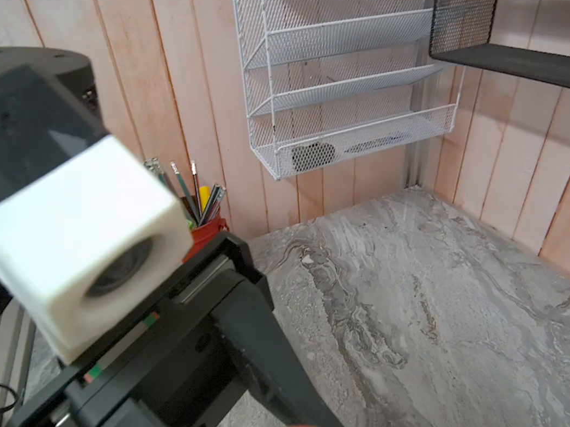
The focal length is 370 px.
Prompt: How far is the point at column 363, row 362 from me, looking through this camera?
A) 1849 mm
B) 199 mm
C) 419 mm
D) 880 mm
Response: C

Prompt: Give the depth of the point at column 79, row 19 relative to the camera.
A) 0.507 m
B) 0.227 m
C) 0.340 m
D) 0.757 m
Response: A

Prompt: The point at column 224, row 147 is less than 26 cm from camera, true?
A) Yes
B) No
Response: B

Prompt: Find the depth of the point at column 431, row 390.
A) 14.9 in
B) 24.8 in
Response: A

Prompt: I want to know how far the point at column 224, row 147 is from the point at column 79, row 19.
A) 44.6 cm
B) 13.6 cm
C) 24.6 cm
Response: C

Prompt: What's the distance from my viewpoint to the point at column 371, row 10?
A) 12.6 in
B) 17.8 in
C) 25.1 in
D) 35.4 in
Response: C

